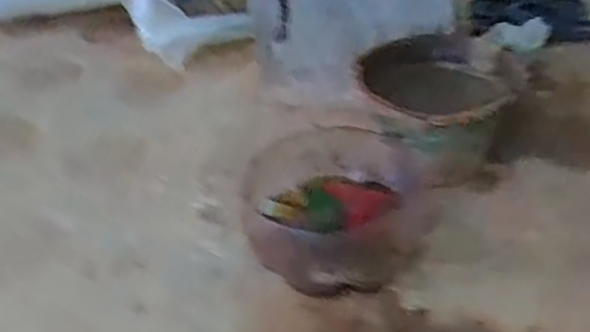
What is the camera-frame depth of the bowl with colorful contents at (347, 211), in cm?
85.8
